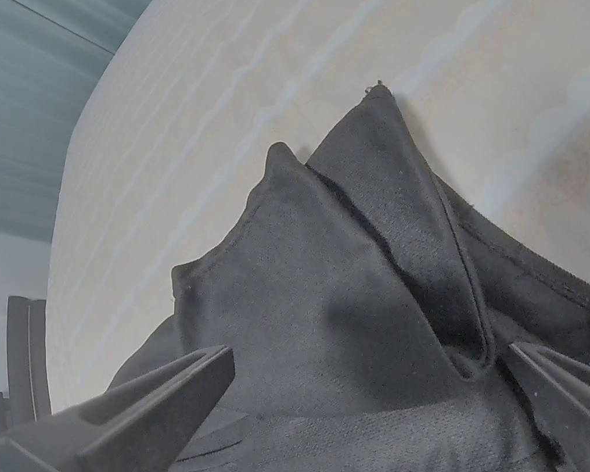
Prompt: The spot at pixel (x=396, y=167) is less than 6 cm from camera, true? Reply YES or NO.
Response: NO

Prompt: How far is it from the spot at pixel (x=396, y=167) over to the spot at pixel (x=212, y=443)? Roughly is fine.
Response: Around 22 cm, point to point.

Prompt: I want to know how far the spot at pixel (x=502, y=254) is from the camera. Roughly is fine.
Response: Its depth is about 10 cm.

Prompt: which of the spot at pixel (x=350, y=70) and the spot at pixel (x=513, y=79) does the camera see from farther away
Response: I'd go with the spot at pixel (x=350, y=70).

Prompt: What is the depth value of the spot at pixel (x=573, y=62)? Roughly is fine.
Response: 8 cm from the camera.

